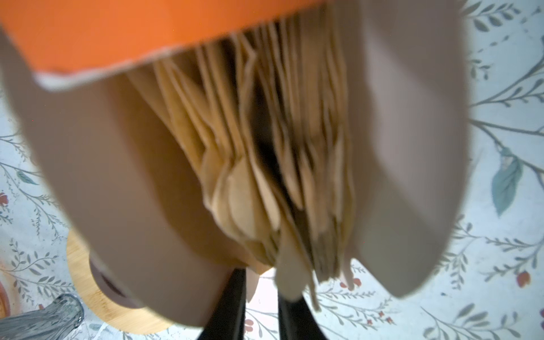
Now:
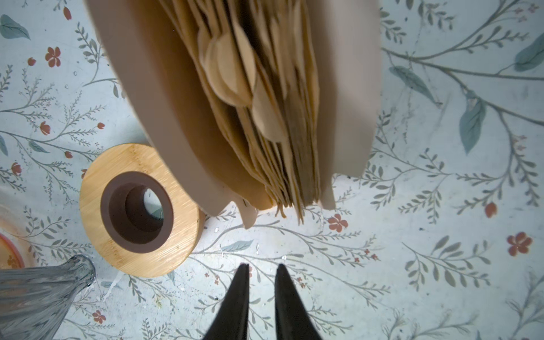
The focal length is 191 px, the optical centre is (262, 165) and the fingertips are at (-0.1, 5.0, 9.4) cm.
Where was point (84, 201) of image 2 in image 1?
[71, 248]
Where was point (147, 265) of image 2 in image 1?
[138, 321]
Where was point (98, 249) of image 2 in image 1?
[85, 300]
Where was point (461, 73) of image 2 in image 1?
[496, 128]
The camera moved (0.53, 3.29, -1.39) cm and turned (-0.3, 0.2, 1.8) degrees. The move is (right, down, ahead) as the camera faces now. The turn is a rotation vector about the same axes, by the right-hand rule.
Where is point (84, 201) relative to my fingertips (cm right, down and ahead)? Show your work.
In image 1: (71, 248)
Lens distortion: small
Without the rotation = (71, 248) rotated by (0.3, -0.2, -1.8) degrees = (73, 253)
Disparity in y = 253 − 201 = 52 px
Pixels from centre = 253 − 165 = 88 px
Depth = (focal length × move down − pixels from centre × move ahead) ÷ disparity = (191 × 3.29 − 88 × (-1.39)) ÷ 52 = (628.39 − (-122.32)) ÷ 52 = 750.71 ÷ 52 = 14.4 cm
Right of the camera ≈ -13.4 cm
Down from the camera ≈ 2.5 cm
Offset = (right, down, depth) − fingertips = (-13.4, 2.5, 14.4) − (-0.1, 5.0, 9.4) = (-13.3, -2.5, 5.0) cm
If I closed now, would that point be between the fingertips? no
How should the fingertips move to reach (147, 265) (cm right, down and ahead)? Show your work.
In image 1: (138, 321)
Lens distortion: small
Without the rotation = (138, 321) rotated by (0.3, -0.2, -1.8) degrees = (143, 323)
Disparity in y = 323 − 265 = 58 px
Pixels from centre = 323 − 165 = 158 px
Depth = (focal length × move down − pixels from centre × move ahead) ÷ disparity = (191 × 3.29 − 158 × (-1.39)) ÷ 58 = (628.39 − (-219.62)) ÷ 58 = 848.01 ÷ 58 = 14.6 cm
Right of the camera ≈ -8.8 cm
Down from the camera ≈ 7.2 cm
Offset = (right, down, depth) − fingertips = (-8.8, 7.2, 14.6) − (-0.1, 5.0, 9.4) = (-8.7, 2.2, 5.2) cm
If I closed now, would that point be between the fingertips? no
